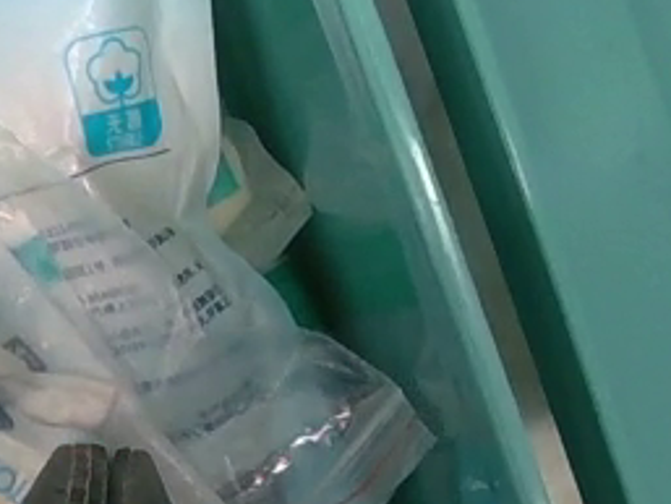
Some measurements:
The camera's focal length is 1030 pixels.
how far is point 620,382 from point 142,348 in real life
(Unit: cm) Tell me briefly. -> Straight line: 6.5 centimeters.
how far is point 494,207 from point 50,249 in real life
(Unit: cm) Tell me briefly. -> Straight line: 6.1 centimeters.
how far is point 155,306 from point 654,447 in real life
(Unit: cm) Tell me briefly. -> Straight line: 6.8 centimeters.
